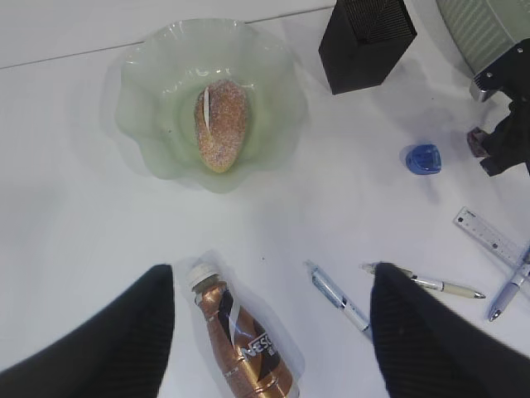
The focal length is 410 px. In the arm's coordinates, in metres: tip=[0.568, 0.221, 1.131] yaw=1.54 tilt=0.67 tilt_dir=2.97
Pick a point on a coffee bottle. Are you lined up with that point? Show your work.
Coffee bottle: pixel (244, 349)
Where the gripper would land, going straight down: (234, 303)
Offset right in the image ~ 0.010 m
Offset up in the image ~ -0.042 m
Image right, in the arm's axes = (cos(yaw), sin(yaw)) = (cos(1.54), sin(1.54)) = (0.031, 1.000)
Image up, in the arm's axes = (-sin(yaw), cos(yaw)) = (-1.000, 0.031)
Move = offset right * image right + offset up * image up = 0.010 * (0.031, 1.000) + (-0.042) * (-1.000, 0.031) = (0.042, 0.009) m
Goal = tip + move = (0.568, 0.221) + (0.042, 0.009) = (0.610, 0.230) m
Length of the move = sqrt(0.042**2 + 0.009**2) = 0.043 m
Lined up (within 0.02 m)? 0.043 >= 0.02, so no
